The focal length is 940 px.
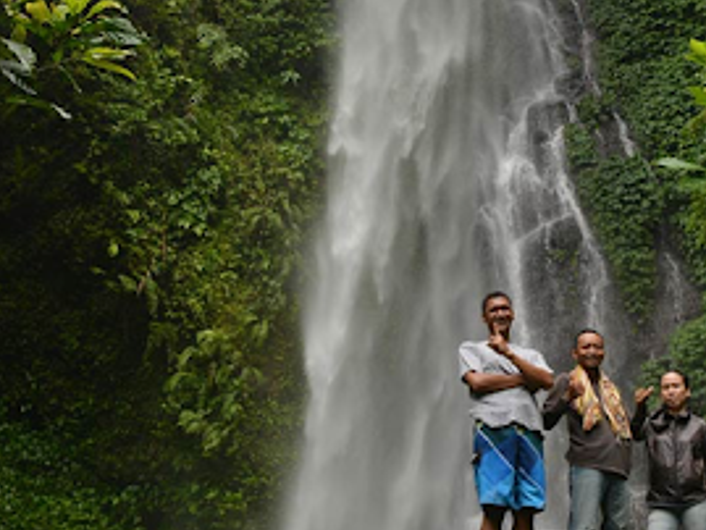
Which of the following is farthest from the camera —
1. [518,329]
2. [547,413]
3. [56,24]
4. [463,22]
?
[463,22]

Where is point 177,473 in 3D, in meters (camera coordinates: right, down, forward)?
(-1.75, 2.07, 9.61)

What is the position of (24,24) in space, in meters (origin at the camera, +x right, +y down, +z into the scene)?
(-0.84, -0.62, 2.42)

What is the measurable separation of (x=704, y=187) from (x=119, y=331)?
8193mm

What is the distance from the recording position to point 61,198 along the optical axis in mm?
9677

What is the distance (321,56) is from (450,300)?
3.74 metres

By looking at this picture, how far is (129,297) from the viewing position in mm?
9753

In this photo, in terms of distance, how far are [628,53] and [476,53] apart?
2.26 m

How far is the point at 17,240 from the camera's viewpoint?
9.63m

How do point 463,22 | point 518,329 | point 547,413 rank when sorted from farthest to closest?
point 463,22 → point 518,329 → point 547,413

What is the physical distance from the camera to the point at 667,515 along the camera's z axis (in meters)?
5.08

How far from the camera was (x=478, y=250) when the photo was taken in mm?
12223

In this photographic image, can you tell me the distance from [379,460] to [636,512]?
292 centimetres

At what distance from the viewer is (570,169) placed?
12.9 meters

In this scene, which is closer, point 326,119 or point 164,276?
point 164,276

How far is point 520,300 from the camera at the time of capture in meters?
11.9

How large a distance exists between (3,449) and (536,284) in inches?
257

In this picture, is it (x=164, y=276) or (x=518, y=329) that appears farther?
(x=518, y=329)

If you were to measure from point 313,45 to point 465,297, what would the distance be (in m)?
3.87

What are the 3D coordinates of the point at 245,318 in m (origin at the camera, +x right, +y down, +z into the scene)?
(-1.12, 0.55, 9.97)

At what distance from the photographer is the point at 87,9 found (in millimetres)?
2521

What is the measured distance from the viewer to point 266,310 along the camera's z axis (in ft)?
34.1
